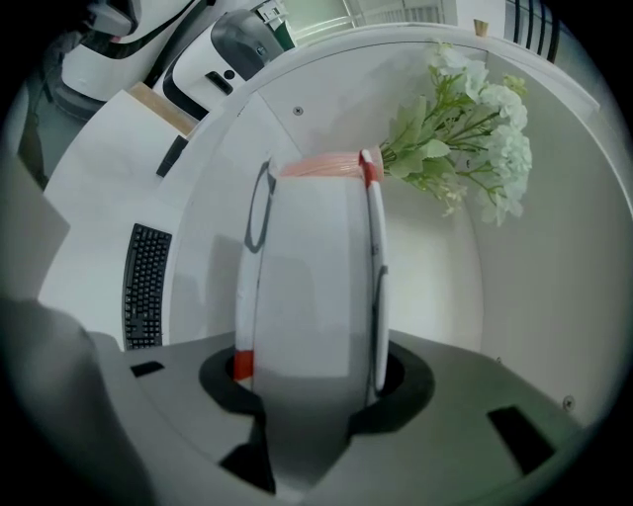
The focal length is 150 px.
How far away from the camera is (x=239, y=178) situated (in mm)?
132

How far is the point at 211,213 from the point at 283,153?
0.486 feet

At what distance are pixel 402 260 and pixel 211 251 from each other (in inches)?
10.23

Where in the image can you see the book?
(307,287)

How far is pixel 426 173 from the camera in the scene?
11.0 cm

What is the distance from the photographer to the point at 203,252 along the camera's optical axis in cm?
10.2

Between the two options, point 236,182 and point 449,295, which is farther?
point 449,295

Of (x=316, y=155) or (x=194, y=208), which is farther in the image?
(x=316, y=155)

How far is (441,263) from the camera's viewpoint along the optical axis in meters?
0.201

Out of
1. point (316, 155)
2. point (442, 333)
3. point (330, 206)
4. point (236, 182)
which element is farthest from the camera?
point (316, 155)

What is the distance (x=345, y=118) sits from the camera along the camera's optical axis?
170 mm

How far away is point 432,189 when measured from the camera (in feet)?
0.385

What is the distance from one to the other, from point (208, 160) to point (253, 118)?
0.309 ft

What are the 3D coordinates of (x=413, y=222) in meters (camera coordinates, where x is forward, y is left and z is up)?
(0.234, -0.173, 0.050)

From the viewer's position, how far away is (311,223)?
3.16 inches

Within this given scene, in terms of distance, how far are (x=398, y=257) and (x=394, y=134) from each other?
0.594 ft

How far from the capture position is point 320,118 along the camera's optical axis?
174 mm

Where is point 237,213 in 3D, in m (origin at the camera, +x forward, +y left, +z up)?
(0.133, 0.076, 0.036)
